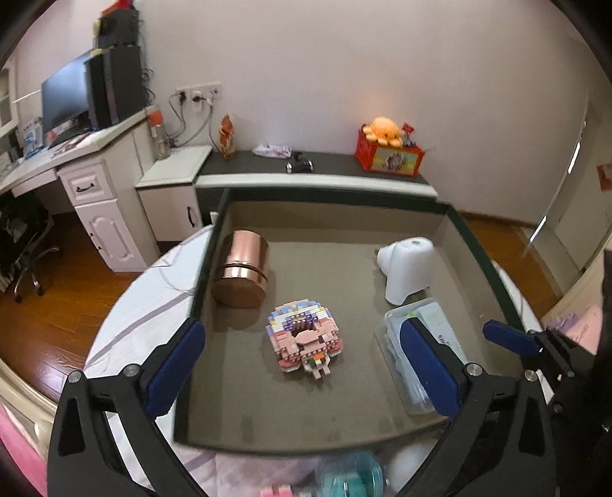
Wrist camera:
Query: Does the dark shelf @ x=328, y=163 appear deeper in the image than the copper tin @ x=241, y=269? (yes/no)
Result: yes
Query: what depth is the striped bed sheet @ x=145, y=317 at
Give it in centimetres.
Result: 18.2 centimetres
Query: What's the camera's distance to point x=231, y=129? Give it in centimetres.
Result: 102.8 centimetres
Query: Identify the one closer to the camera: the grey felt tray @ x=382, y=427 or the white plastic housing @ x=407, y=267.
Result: the grey felt tray
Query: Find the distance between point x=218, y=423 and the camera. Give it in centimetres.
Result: 13.0 centimetres
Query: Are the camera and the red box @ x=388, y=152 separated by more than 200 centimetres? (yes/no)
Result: no
